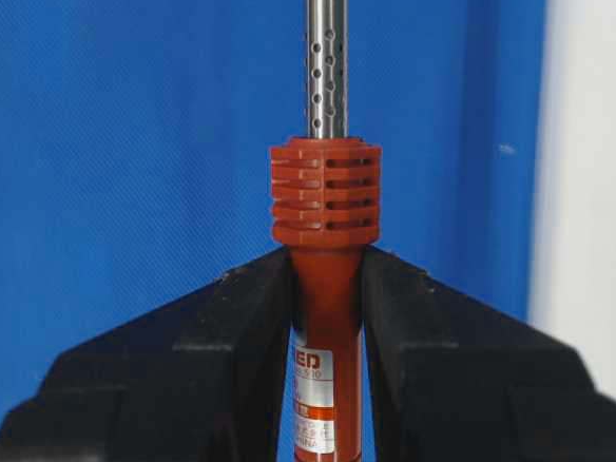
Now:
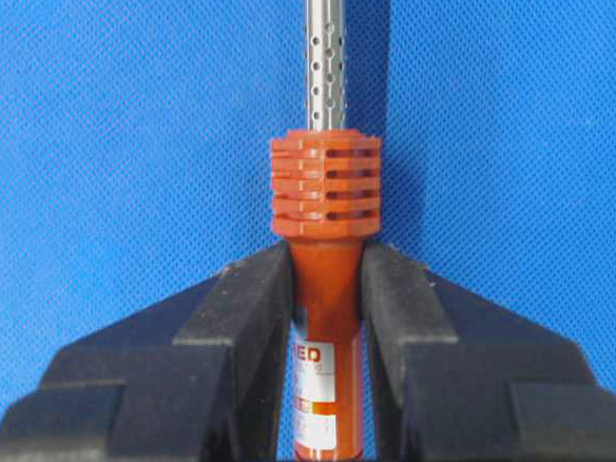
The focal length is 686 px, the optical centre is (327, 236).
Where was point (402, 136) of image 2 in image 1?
hidden
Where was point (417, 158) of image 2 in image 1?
hidden
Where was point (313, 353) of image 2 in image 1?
moved
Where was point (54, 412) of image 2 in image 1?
on the gripper
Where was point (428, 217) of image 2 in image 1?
hidden
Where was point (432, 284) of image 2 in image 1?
on the gripper
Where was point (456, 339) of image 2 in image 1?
on the gripper
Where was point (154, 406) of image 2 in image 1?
on the gripper
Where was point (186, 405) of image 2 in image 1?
on the gripper
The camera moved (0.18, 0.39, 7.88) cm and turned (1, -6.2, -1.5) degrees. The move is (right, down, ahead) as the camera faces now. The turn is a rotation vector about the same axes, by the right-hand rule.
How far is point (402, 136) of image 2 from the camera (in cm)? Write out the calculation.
Same point in image 1: hidden, so can't triangulate
Estimated depth ≈ 16.7 cm
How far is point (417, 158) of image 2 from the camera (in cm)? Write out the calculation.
Same point in image 1: hidden, so can't triangulate
Estimated depth ≈ 16.7 cm
